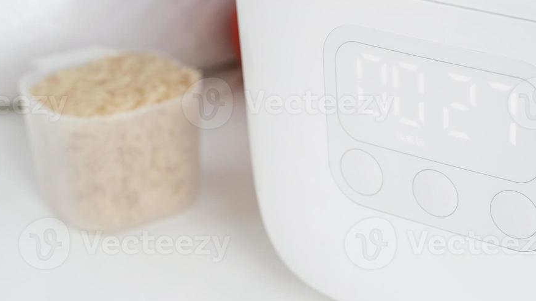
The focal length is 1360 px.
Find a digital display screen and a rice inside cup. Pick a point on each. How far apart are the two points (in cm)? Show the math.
Digital display screen: pixel (436, 111), depth ≈ 42.7 cm
Rice inside cup: pixel (115, 139), depth ≈ 52.6 cm
Gap across the image ≈ 12.3 cm
Depth gap = 52.6 − 42.7 = 9.9 cm
Distance = √(gap across the image² + depth gap²) = √(12.3² + 9.9²) = 15.8 cm
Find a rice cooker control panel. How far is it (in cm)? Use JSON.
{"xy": [443, 136], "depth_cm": 42.9}
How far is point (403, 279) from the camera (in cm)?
45.3
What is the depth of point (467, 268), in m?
0.439
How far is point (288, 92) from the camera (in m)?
0.454
